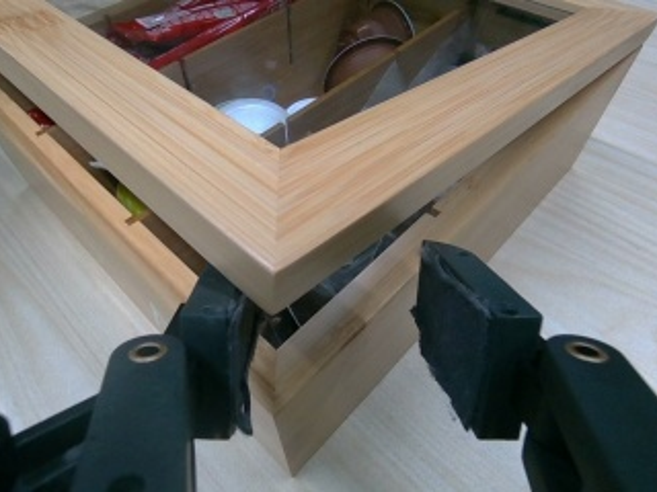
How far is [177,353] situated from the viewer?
65mm

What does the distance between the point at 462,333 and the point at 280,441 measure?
69mm

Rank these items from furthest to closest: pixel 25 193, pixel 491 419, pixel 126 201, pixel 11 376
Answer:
pixel 25 193, pixel 11 376, pixel 126 201, pixel 491 419

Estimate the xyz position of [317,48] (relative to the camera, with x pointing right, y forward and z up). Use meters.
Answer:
(-0.007, 0.265, 0.118)

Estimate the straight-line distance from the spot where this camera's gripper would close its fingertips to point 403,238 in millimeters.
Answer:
25

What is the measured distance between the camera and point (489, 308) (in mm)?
73

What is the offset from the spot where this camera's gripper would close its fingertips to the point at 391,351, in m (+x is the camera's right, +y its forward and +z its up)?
(0.022, 0.055, -0.033)

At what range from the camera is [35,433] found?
5.9 centimetres

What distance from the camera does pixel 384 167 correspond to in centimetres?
9.0

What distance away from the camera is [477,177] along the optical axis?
0.498 ft

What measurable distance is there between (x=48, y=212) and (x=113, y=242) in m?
0.14

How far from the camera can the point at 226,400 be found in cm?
7.2

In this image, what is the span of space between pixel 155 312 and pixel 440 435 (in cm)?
12.0

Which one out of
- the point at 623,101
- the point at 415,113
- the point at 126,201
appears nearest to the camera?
the point at 415,113

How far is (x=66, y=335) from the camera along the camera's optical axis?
0.20 meters

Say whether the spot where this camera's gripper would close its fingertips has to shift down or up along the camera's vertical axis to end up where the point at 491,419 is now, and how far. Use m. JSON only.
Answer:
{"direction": "down", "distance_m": 0.023}

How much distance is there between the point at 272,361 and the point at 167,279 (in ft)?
0.12

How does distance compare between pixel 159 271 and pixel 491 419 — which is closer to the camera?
pixel 491 419

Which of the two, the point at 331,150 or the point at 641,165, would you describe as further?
the point at 641,165

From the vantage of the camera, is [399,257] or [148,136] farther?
[399,257]

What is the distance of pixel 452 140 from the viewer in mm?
99

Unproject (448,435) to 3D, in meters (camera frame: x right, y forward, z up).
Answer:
(0.046, 0.174, -0.073)

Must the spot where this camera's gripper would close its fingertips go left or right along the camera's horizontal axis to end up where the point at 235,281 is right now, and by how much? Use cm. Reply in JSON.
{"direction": "left", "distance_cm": 1.8}

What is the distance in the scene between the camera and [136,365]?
0.06 metres

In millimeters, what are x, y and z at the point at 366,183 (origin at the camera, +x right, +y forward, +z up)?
(7, 86, 12)

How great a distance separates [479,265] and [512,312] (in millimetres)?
17
